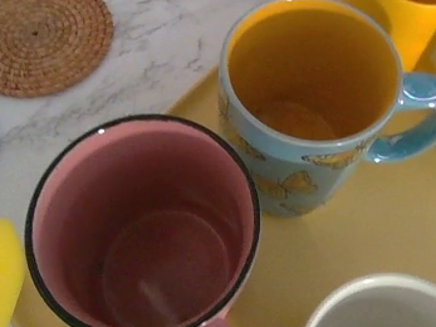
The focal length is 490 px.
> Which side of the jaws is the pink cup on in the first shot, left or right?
Left
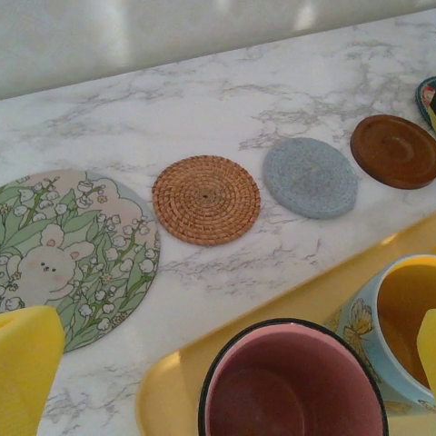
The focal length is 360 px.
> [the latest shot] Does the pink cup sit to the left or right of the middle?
Right
